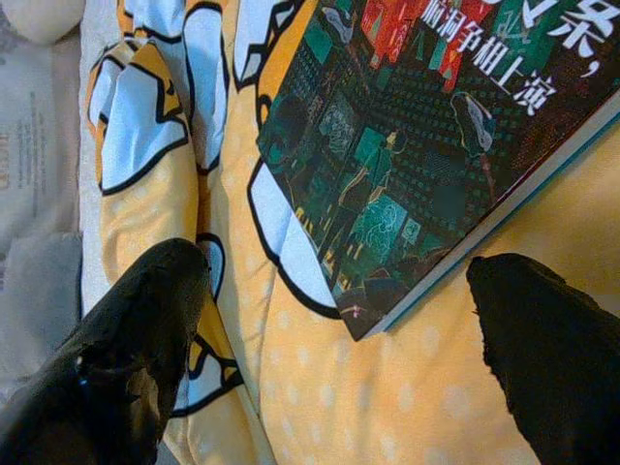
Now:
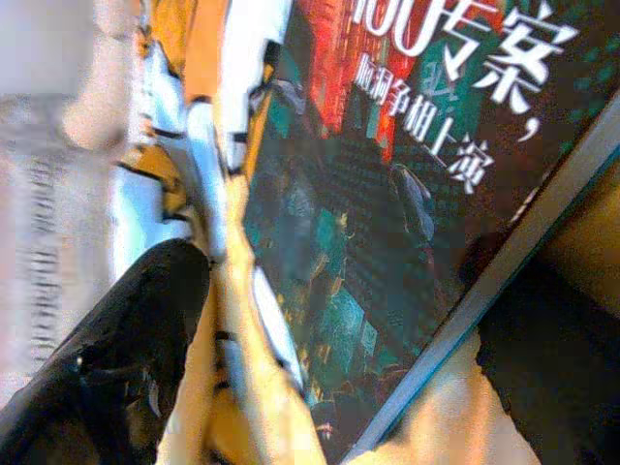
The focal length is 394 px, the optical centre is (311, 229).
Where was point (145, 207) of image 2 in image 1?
[142, 104]
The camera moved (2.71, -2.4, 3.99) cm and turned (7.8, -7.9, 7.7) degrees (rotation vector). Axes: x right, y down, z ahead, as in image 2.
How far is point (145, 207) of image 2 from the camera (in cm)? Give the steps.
In image 1: (142, 104)
Lens distortion: small
With the camera's turn undone = (142, 104) rotated by (-7.8, 7.9, -7.7) degrees = (196, 184)
Parallax in x = 196 − 145 = 51 px
Pixels from centre = 196 − 311 = -115 px
Depth = (focal length × move right − pixels from centre × move ahead) ÷ parallax = (394 × 2.71 − (-115) × 3.99) ÷ 51 = (1067.74 − (-458.85)) ÷ 51 = 1526.59 ÷ 51 = 29.9 cm
